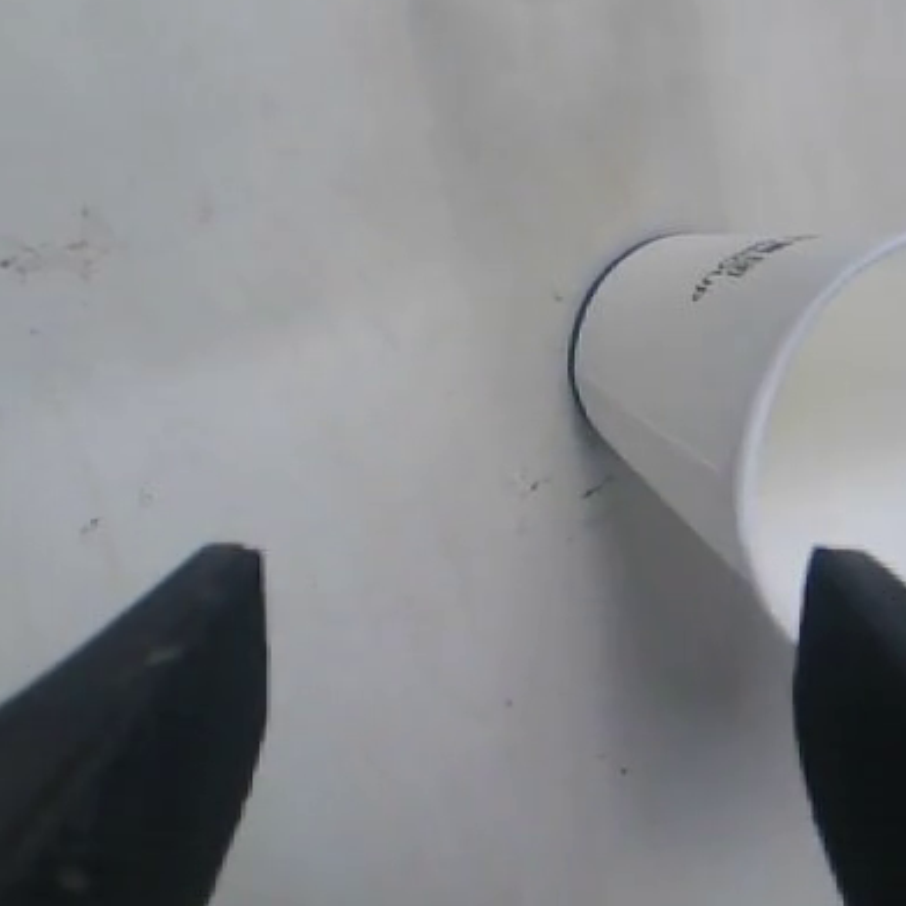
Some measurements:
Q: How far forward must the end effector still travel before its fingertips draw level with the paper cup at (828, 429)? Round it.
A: That'd be 0.13m.
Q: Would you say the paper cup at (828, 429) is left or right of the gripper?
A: Should be right.
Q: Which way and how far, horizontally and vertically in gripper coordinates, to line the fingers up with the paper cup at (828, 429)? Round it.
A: The gripper should go 0.06m right and 0.04m down.
